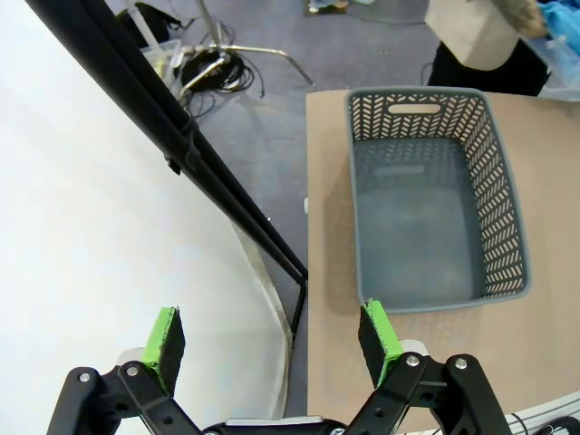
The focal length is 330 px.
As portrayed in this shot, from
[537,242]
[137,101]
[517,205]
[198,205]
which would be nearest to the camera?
[137,101]

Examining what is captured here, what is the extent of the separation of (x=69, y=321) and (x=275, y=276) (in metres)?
1.12

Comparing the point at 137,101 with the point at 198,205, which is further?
the point at 198,205

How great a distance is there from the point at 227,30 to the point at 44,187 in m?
2.00

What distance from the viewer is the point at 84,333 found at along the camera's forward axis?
1.112ft

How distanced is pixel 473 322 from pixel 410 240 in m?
0.17

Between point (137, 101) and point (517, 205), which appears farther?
point (517, 205)

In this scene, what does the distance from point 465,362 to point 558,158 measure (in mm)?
634

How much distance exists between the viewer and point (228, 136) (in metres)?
1.66

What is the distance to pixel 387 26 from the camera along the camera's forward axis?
1756 mm

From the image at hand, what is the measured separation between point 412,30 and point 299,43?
2.383 feet

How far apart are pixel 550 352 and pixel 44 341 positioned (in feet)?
2.35

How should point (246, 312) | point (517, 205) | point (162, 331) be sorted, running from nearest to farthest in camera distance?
point (162, 331) < point (517, 205) < point (246, 312)

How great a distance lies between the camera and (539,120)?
0.51 meters

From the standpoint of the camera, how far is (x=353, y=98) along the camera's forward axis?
0.44 meters

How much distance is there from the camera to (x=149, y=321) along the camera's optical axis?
1.585 ft

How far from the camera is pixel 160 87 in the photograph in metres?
0.26

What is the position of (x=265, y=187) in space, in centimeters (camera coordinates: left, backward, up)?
(11.2, -153.0, 14.9)

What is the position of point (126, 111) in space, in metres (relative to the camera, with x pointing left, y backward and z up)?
(0.127, -0.227, 0.084)

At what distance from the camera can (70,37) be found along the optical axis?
146mm

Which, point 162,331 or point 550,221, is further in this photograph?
point 550,221

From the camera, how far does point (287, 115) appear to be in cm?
163.7

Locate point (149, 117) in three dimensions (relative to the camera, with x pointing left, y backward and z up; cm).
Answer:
(11.3, -24.1, 8.2)
